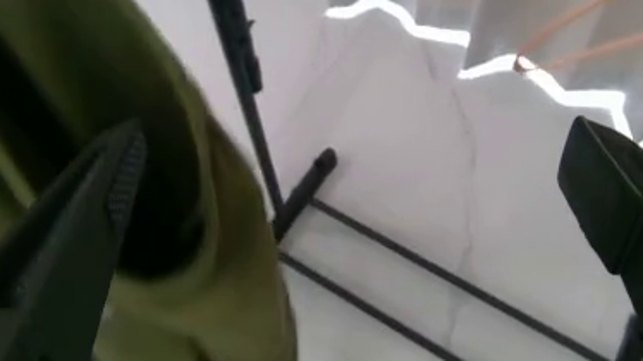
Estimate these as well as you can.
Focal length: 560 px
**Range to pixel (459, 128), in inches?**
51.9 inches

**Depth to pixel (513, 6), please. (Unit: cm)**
122.1 centimeters

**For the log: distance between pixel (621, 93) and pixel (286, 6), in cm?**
88.5 centimeters

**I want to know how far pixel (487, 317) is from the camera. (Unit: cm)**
111.4 centimeters

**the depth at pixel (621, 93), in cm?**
126.3 centimeters

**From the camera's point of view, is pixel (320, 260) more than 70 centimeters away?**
yes

